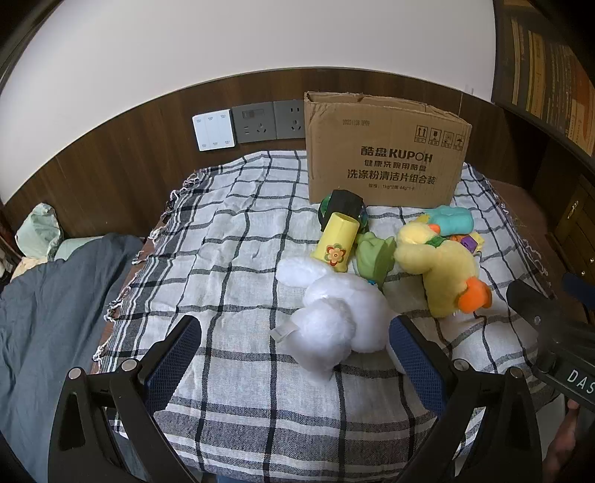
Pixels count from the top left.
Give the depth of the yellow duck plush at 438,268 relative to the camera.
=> Close to 0.181 m.
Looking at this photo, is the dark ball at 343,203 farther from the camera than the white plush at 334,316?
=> yes
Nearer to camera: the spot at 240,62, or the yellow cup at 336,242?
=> The yellow cup at 336,242 sits closer.
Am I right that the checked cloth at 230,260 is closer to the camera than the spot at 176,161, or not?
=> yes
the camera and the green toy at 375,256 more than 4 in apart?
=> yes
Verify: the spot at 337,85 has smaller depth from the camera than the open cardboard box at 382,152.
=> no
